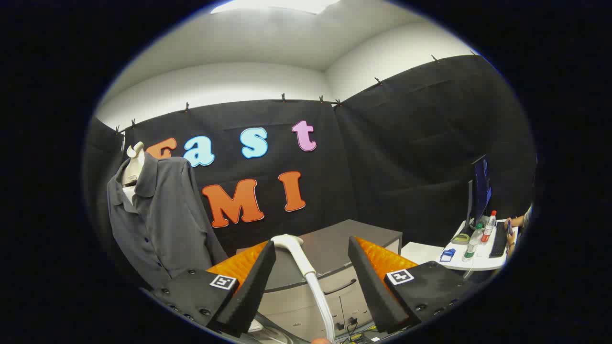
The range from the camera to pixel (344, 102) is 54 inches.
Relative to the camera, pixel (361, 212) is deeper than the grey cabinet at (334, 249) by 36 inches.
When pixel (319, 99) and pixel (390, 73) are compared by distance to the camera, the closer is pixel (390, 73).
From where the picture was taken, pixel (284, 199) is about 44 inches away.
